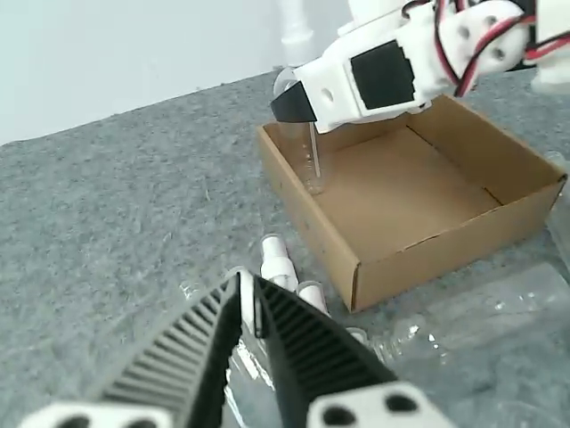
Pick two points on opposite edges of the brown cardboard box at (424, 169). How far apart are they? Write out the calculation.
Physical size ≈ 17.5 cm
Edges: (296, 225), (505, 134)
Size in the image = √((505 - 296)² + (225 - 134)²) = 228 px
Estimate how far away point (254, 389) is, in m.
0.237
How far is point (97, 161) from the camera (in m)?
0.445
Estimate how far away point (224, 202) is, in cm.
36.9
